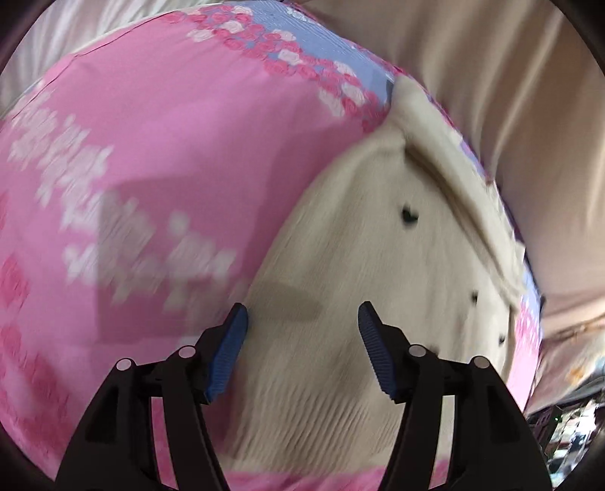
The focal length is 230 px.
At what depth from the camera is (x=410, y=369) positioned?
0.069m

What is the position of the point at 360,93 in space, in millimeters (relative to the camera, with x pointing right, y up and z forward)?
(72, 193, 236)

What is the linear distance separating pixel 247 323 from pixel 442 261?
199mm

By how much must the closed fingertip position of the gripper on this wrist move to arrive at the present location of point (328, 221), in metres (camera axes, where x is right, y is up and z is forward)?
(0.016, 0.052, 0.016)

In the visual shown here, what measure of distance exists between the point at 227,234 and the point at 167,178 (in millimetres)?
51

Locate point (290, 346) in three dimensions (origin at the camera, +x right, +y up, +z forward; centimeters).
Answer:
(-0.6, -5.2, 11.6)

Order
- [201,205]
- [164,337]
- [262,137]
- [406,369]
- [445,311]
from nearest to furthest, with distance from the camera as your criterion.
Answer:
[406,369]
[164,337]
[201,205]
[262,137]
[445,311]

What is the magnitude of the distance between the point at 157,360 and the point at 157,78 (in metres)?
0.205

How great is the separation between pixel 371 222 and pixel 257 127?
110mm

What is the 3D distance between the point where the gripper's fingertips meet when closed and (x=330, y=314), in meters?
0.017

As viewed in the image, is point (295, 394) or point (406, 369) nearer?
point (406, 369)

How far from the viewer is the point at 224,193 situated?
0.131m

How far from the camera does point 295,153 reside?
162 millimetres

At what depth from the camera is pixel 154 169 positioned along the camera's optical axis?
114 mm

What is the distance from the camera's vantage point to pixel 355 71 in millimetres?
254

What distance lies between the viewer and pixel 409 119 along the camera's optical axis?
241 mm

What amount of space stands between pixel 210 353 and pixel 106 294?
7.1 centimetres

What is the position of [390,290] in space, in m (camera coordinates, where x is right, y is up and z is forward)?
(0.063, -0.030, 0.159)

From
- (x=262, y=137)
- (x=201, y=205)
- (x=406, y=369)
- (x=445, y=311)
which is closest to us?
(x=406, y=369)

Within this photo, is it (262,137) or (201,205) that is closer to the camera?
(201,205)

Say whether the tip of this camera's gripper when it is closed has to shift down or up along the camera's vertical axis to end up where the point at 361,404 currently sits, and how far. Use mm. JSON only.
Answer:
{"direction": "down", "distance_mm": 66}

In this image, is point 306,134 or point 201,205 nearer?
point 201,205

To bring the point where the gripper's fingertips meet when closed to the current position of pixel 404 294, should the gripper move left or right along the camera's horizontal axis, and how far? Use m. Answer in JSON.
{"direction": "right", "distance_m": 0.079}

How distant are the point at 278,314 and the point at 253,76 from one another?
0.200 metres

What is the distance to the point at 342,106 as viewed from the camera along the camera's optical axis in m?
0.208

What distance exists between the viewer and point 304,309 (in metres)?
0.125

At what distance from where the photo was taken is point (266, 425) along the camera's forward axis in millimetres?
97
